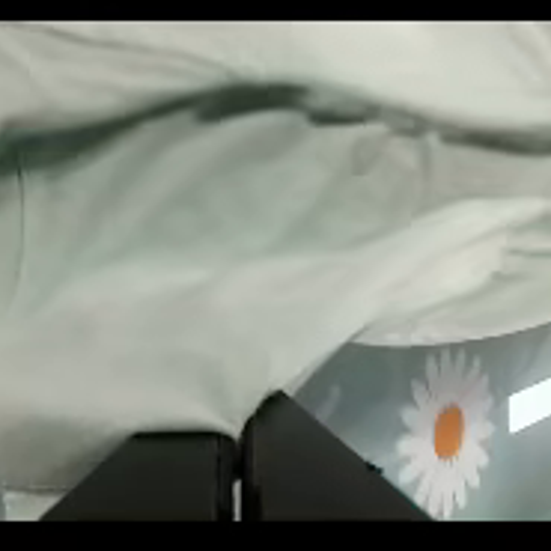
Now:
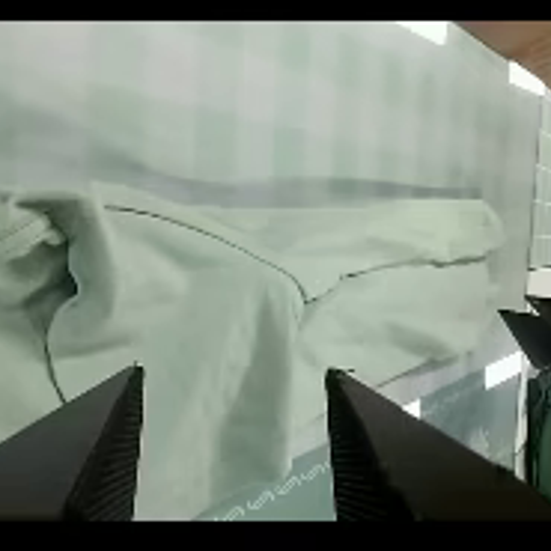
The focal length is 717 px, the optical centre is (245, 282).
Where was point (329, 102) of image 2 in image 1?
out of view
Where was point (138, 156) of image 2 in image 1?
out of view
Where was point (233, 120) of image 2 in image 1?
out of view
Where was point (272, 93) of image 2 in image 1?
out of view
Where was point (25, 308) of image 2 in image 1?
out of view
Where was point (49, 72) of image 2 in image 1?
out of view
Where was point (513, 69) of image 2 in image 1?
out of view
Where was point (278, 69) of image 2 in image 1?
out of view
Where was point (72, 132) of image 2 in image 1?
out of view
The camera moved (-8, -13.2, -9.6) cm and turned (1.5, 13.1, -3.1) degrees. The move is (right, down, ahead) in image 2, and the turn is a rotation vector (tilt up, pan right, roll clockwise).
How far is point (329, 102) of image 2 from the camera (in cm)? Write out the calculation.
Same point in image 1: out of view, so can't triangulate
Depth ≈ 50.7 cm
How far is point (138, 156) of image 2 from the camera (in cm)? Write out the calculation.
Same point in image 1: out of view, so can't triangulate
Depth ≈ 36.4 cm
